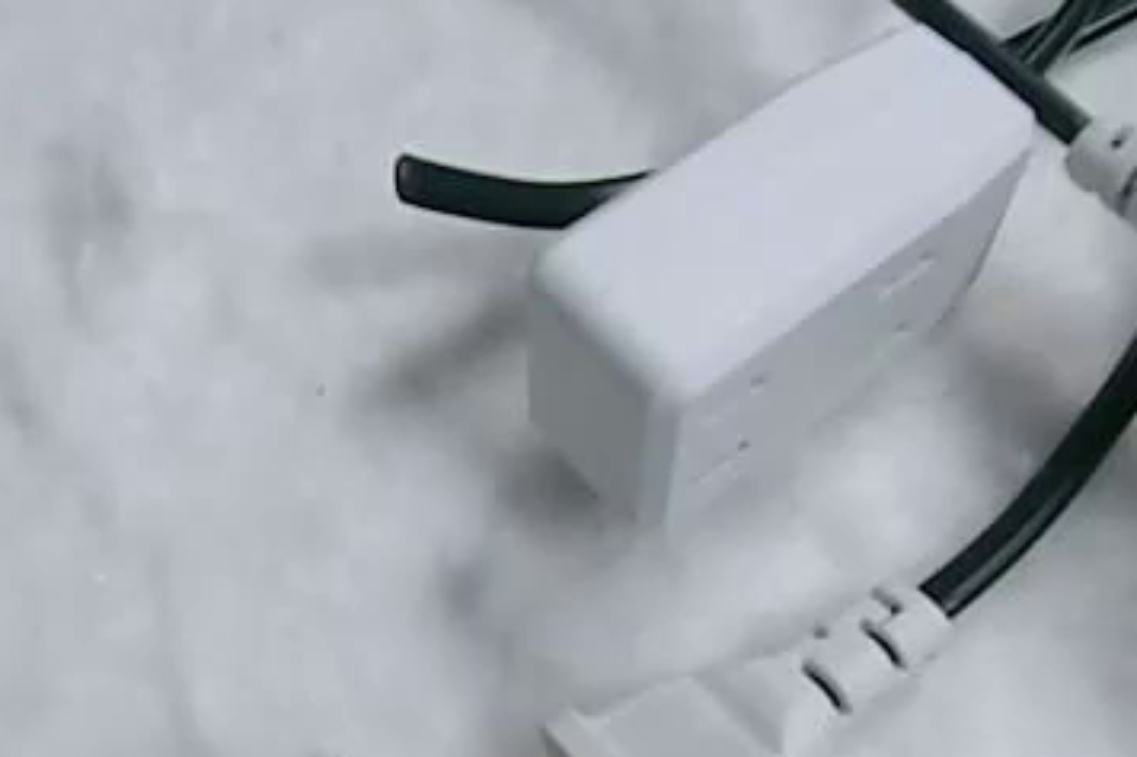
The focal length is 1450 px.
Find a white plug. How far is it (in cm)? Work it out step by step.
Location: (726, 301)
Endpoints: (542, 428), (1030, 118)
Apparent size = sqrt((1030 - 542)^2 + (428 - 118)^2) = 578 px
Physical size: about 4.7 cm
Depth = focal length * physical size / apparent size = 1450 * 4.7 / 578 = 11.8 cm
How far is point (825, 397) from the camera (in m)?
0.130
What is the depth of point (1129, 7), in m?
0.139
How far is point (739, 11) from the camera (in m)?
0.146
